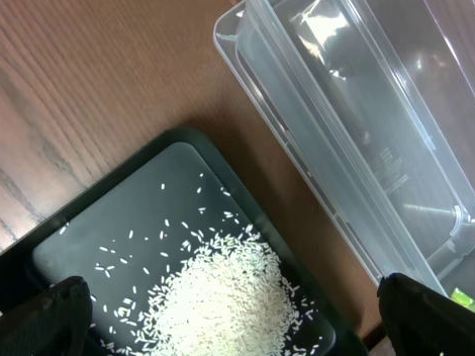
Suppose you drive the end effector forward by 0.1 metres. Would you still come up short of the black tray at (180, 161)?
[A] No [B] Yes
B
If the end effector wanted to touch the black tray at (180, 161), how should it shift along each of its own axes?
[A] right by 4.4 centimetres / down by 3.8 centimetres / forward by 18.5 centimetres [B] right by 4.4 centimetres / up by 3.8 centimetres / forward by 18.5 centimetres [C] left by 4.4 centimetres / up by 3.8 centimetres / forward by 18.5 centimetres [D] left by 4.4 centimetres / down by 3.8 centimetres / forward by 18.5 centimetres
D
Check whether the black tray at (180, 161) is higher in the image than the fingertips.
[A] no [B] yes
B
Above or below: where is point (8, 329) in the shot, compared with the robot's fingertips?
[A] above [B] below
B
